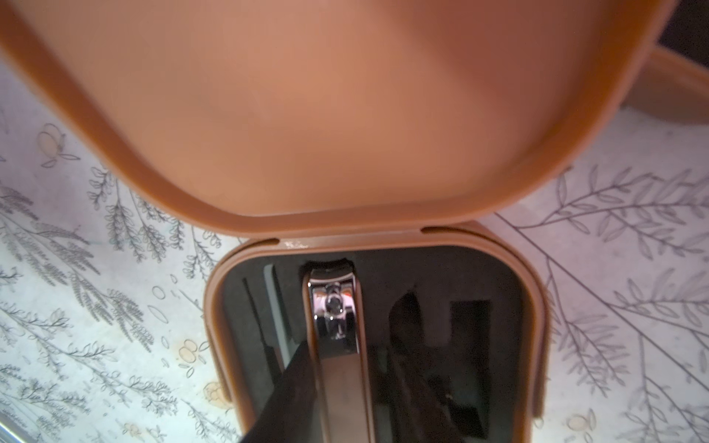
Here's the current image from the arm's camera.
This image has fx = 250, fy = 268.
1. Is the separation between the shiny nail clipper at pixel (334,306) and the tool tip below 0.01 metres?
no
